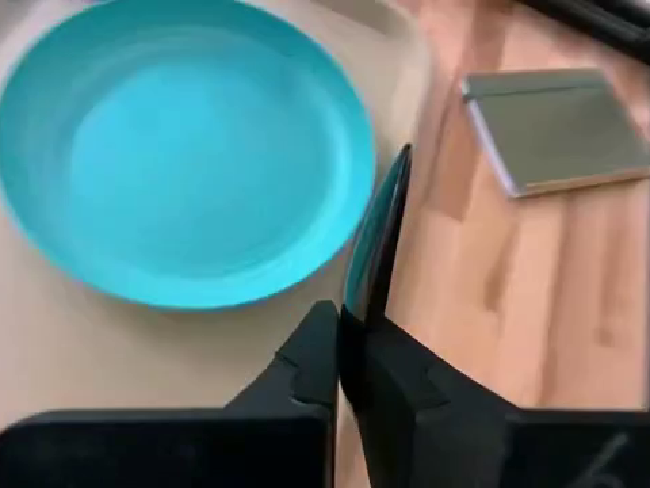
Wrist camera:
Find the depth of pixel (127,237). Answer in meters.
0.283m
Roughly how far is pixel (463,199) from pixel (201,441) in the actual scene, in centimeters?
35.7cm
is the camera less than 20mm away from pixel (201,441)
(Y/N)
N
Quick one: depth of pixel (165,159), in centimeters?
31.0cm
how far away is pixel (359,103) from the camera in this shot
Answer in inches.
13.7in
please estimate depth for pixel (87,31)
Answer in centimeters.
30.1cm
